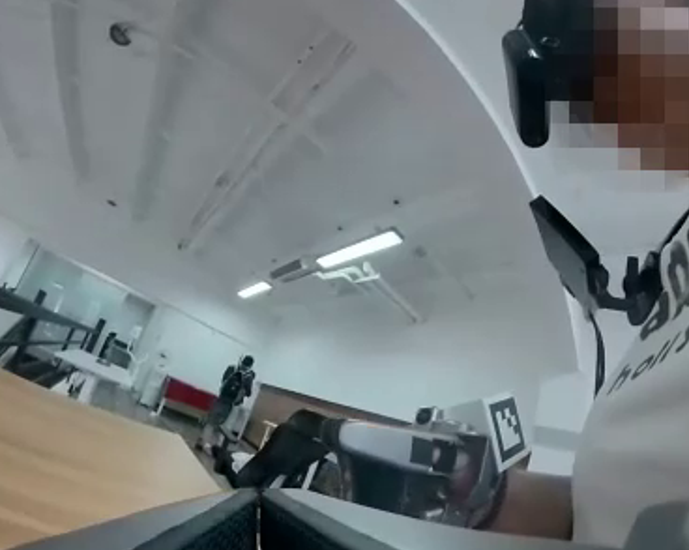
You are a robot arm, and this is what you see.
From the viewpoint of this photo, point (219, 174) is 3.41 m away.
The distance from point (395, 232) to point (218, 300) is 4.12 m.
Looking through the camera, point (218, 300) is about 5.47 m away.
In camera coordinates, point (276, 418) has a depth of 4.71 m.
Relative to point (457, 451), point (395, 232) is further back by 2.65 m.
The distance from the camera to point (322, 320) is 5.39 m.
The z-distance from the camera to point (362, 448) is 0.18 m.
